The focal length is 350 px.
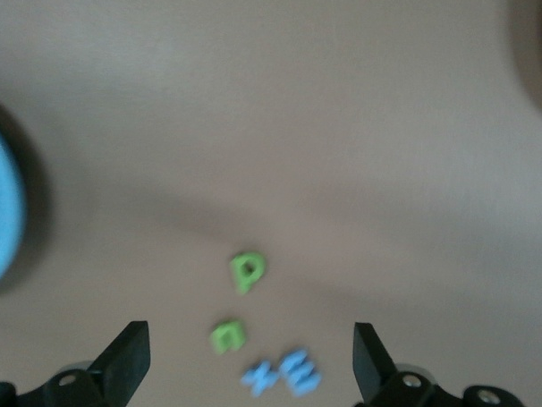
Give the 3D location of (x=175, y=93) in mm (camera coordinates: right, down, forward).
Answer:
(-75, -86, 273)

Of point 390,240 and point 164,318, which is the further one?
point 164,318

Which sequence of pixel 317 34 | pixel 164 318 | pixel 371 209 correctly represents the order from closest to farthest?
pixel 317 34
pixel 371 209
pixel 164 318

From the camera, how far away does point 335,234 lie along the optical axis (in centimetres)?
28.7

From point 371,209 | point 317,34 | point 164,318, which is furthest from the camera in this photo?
point 164,318

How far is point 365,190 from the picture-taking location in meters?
0.279

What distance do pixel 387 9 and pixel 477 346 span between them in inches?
11.36

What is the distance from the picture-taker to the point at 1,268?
0.917ft

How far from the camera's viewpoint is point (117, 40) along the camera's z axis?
268 millimetres

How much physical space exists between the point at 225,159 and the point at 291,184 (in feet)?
0.185

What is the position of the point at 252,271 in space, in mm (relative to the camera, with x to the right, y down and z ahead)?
(-16, 58, 296)

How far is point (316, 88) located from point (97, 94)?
0.172 metres

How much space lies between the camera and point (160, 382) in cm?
32.3

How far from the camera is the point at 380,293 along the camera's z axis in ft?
0.968

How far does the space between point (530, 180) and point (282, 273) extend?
212mm

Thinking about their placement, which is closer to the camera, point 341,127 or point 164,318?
point 341,127

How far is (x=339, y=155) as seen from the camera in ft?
0.902

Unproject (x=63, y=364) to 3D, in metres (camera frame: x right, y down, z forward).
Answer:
(-0.198, 0.153, 0.324)

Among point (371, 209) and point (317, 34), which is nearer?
point (317, 34)

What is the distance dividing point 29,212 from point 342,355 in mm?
302

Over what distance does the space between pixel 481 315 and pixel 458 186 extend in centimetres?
11.6

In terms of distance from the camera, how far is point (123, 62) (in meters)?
0.271

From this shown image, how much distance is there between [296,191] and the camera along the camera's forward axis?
0.282 meters
